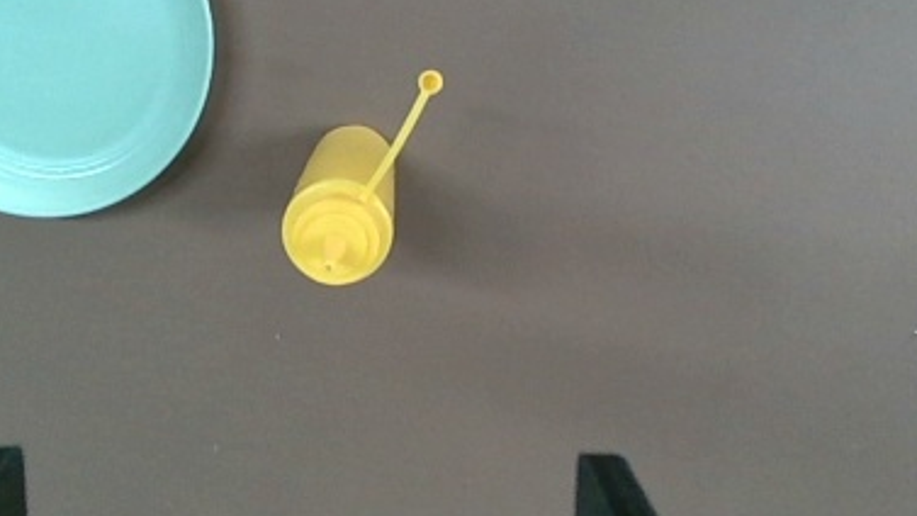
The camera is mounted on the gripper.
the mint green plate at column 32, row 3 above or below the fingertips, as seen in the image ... Above.
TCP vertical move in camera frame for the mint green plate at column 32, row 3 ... Up.
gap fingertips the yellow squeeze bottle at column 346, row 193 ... 25 centimetres.
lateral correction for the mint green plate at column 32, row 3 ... Left.
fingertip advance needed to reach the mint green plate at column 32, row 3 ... 38 centimetres.
